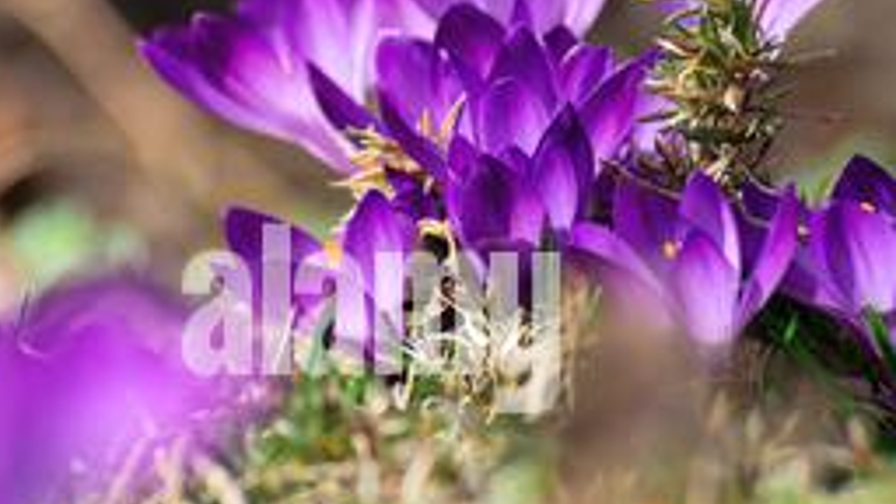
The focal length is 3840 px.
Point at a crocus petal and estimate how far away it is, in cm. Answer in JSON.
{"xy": [243, 82], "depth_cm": 68.3}
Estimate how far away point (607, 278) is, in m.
0.64
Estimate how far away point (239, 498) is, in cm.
65.2
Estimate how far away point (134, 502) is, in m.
0.67
